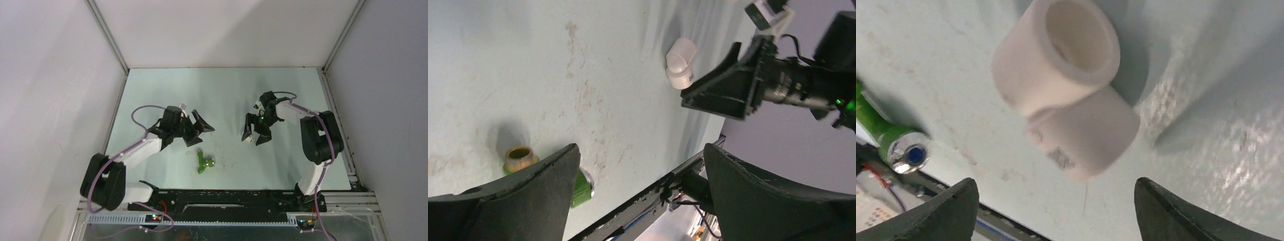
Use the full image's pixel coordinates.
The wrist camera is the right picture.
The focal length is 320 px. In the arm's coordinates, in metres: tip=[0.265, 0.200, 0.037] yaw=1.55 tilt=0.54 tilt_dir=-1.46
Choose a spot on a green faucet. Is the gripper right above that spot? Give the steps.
Green faucet: pixel (873, 124)
Where the gripper would land: (1085, 135)
Offset right in the picture: about -0.199 m
Offset up in the picture: about -0.091 m, ignoring height (the point only appears above the landing spot because of the viewpoint)
Picture right, in the arm's axes = (cos(yaw), sin(yaw)) = (cos(1.55), sin(1.55)) = (0.021, 1.000)
Picture up, in the arm's axes = (-sin(yaw), cos(yaw)) = (-1.000, 0.021)
Move = offset right * picture right + offset up * picture up = -0.199 * (0.021, 1.000) + (-0.091) * (-1.000, 0.021) = (0.087, -0.201) m
New position = tip + move = (0.265, 0.200) + (0.087, -0.201) = (0.352, -0.001) m
Length of the move = sqrt(0.087^2 + (-0.201)^2) = 0.219 m
Lined up (within 0.02 m)? 0.219 >= 0.02, so no
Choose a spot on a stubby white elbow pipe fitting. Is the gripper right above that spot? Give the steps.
Stubby white elbow pipe fitting: pixel (1066, 75)
Where the gripper would land: (1085, 135)
Offset right in the picture: about 0.006 m, ignoring height (the point only appears left of the landing spot because of the viewpoint)
Offset up in the picture: about 0.068 m
Picture right, in the arm's axes = (cos(yaw), sin(yaw)) = (cos(1.55), sin(1.55)) = (0.021, 1.000)
Picture up, in the arm's axes = (-sin(yaw), cos(yaw)) = (-1.000, 0.021)
Move = offset right * picture right + offset up * picture up = 0.006 * (0.021, 1.000) + 0.068 * (-1.000, 0.021) = (-0.068, 0.007) m
New position = tip + move = (0.265, 0.200) + (-0.068, 0.007) = (0.197, 0.207) m
Length of the move = sqrt((-0.068)^2 + 0.007^2) = 0.068 m
Lined up (within 0.02 m)? 0.068 >= 0.02, so no
